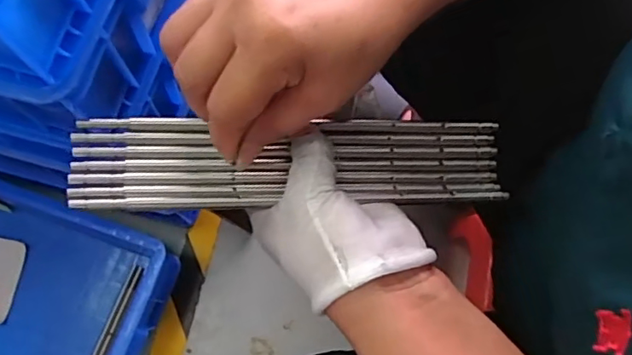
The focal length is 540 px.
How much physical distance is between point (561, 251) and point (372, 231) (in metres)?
0.09

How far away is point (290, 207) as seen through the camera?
278 mm

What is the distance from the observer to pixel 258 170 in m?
0.31

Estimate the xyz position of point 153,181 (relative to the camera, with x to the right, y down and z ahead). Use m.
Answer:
(-0.089, 0.002, 0.292)

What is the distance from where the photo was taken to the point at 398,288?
26.7 centimetres

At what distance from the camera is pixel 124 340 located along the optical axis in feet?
1.88

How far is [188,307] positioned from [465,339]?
0.49 metres

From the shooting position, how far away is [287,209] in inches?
10.98

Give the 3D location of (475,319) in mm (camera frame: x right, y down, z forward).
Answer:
(79, 71, 276)

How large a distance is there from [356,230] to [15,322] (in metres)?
0.58

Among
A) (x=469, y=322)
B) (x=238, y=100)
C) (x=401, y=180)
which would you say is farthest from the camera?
(x=401, y=180)

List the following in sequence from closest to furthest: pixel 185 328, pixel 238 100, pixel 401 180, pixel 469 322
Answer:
pixel 238 100
pixel 469 322
pixel 401 180
pixel 185 328

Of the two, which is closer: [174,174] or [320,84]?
[320,84]

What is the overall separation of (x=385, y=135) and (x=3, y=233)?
582 mm

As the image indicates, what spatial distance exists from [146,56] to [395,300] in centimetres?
29.4

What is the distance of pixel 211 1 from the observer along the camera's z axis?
25.5 centimetres

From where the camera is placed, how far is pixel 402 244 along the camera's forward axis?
0.28 metres

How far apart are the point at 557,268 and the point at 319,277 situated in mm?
116

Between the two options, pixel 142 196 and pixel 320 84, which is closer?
pixel 320 84

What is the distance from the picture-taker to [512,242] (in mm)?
390

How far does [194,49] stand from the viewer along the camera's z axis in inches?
9.96

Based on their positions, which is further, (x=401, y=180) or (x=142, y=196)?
(x=401, y=180)

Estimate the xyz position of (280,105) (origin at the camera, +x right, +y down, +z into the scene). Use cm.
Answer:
(-1.8, -3.5, 26.1)
